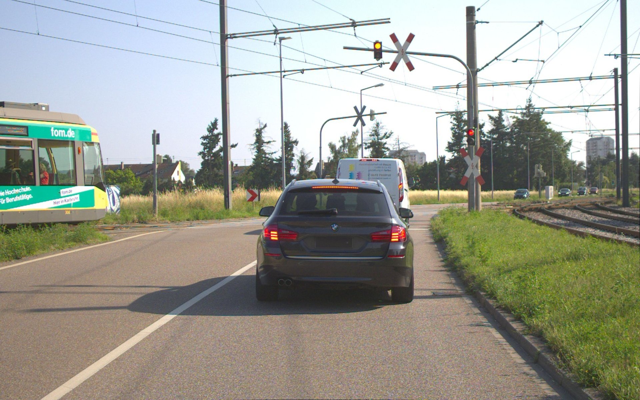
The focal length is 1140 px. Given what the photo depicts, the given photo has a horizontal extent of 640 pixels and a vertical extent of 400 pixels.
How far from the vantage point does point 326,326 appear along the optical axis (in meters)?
11.6

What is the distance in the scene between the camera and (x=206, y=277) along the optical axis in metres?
16.9

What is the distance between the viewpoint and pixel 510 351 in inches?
391

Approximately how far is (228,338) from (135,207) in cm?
3057

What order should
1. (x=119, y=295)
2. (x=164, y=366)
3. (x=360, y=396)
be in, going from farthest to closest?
(x=119, y=295) → (x=164, y=366) → (x=360, y=396)

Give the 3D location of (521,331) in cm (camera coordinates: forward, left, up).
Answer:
(1083, -193, -127)

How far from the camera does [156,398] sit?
7.83m

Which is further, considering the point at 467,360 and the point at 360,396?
the point at 467,360

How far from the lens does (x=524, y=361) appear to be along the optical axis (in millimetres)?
9446

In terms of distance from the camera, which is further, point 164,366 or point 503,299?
point 503,299

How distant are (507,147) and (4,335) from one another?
91.6 ft

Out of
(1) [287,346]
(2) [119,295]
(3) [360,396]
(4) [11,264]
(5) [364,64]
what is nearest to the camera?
(3) [360,396]

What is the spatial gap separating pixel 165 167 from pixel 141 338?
31078 mm

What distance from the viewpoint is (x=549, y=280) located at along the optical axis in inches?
518

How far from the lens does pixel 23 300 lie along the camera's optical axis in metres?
13.8

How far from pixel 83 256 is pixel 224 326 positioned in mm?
9556

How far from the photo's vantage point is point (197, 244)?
2405 centimetres

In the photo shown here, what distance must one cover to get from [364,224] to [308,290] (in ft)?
4.37

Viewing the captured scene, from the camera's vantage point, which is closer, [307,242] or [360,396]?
[360,396]

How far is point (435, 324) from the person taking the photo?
11705 mm

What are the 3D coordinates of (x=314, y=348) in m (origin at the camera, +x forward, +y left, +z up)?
(10.16, 0.03, -1.34)

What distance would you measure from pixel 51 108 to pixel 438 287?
1838 cm

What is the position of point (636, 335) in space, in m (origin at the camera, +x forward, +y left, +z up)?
(7.80, -2.17, -0.95)
